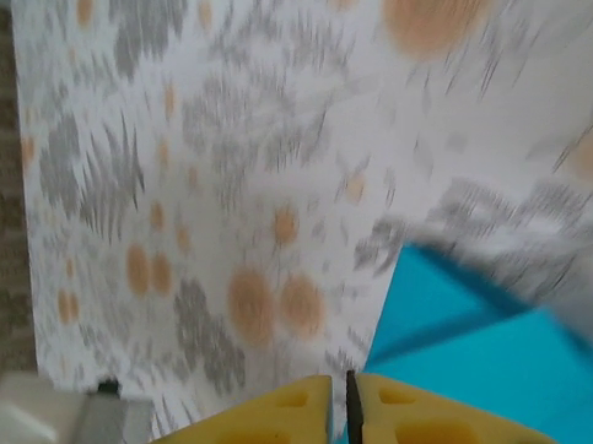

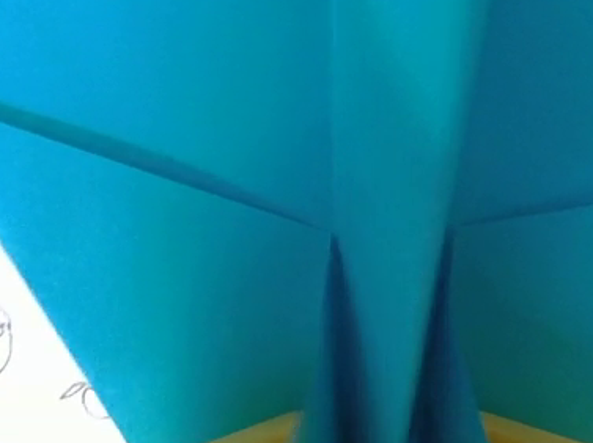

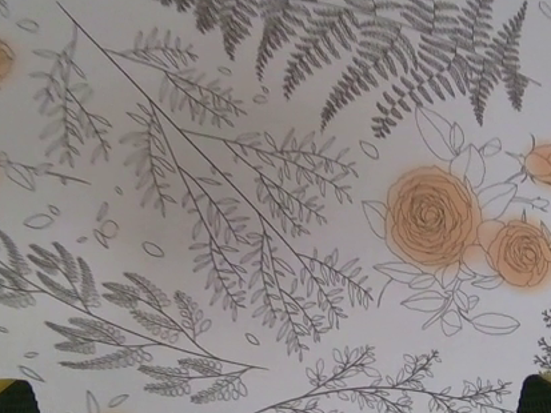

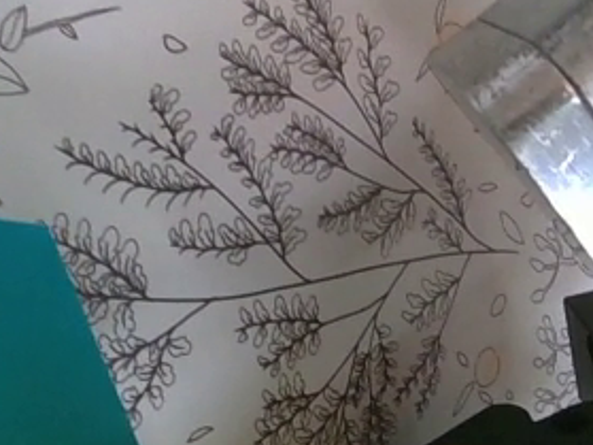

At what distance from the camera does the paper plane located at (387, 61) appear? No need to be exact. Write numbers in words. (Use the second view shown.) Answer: eight centimetres
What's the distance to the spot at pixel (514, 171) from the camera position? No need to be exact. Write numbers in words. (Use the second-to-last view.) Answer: twenty-two centimetres
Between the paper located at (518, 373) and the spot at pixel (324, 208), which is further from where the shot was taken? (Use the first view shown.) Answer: the spot at pixel (324, 208)
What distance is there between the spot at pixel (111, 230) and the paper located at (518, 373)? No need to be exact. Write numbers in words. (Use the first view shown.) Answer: thirty-five centimetres
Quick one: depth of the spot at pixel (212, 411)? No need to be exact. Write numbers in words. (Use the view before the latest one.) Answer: eighteen centimetres
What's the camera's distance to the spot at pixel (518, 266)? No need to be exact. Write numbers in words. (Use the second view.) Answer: nine centimetres
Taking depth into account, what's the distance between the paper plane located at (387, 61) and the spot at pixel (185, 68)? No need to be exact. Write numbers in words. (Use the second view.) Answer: three centimetres
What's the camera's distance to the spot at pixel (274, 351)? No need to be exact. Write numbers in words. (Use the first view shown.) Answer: twenty-four centimetres
